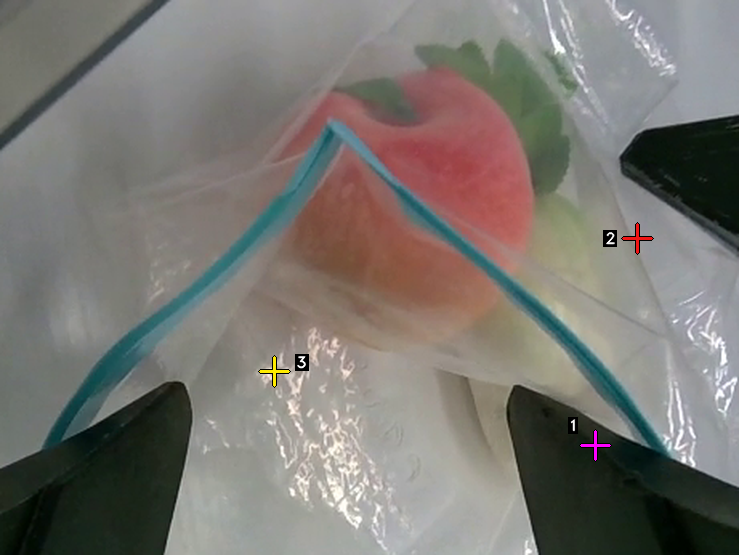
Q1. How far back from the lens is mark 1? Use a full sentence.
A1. Judging by eye, mark 1 is 4.0 in from the camera.

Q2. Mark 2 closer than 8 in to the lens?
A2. No.

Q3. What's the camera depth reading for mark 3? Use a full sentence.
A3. The distance between the camera and mark 3 comes out to 7.8 in.

